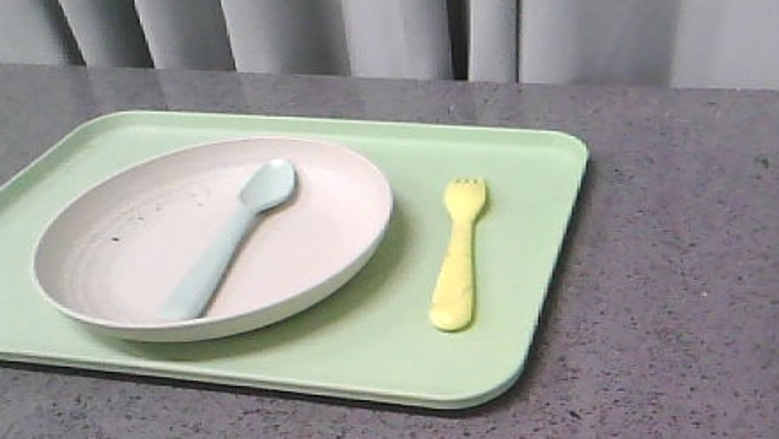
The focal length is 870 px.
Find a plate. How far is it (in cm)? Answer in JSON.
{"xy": [114, 252], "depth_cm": 51.6}
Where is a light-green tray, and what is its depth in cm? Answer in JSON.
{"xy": [365, 344], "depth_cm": 44.3}
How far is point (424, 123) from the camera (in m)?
0.645
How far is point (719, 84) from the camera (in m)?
0.677
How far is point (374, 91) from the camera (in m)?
0.696
